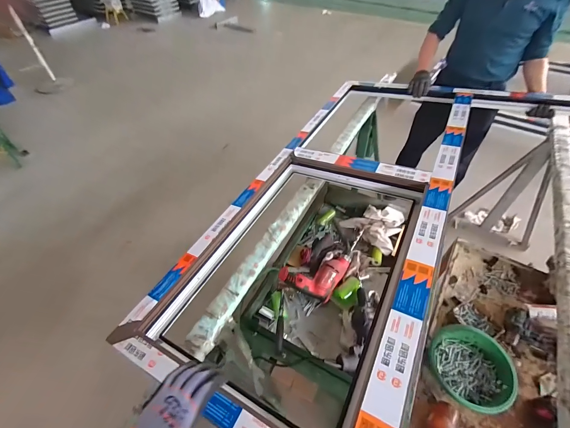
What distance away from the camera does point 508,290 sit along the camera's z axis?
107.7cm

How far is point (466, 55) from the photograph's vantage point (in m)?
1.47

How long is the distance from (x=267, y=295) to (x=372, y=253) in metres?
0.43

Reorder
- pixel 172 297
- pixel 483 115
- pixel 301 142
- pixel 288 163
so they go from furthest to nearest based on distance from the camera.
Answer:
1. pixel 483 115
2. pixel 301 142
3. pixel 288 163
4. pixel 172 297

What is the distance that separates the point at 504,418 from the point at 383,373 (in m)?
0.60

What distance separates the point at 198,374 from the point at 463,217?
222.0 cm

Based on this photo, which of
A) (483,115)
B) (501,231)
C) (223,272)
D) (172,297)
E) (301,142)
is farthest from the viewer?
(501,231)

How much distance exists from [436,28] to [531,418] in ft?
5.65

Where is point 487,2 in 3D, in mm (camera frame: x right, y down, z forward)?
(931, -974, 1302)

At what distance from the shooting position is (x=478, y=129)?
1.63 metres

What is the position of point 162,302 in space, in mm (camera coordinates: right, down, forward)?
(-319, 229, 721)

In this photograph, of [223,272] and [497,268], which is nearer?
[223,272]

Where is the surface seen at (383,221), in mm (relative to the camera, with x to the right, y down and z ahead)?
(387, 30, 1118)

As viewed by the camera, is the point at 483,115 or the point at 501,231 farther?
the point at 501,231

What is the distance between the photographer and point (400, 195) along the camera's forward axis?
100.0cm

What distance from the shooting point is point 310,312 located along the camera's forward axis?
0.94m

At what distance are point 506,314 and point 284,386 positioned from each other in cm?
91.0

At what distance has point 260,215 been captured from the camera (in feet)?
3.34

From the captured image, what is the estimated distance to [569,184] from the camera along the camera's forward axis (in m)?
1.12

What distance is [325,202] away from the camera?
1290 millimetres

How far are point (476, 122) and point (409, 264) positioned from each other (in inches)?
52.34

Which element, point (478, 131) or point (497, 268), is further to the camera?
point (478, 131)

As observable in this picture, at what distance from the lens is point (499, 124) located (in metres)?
2.09
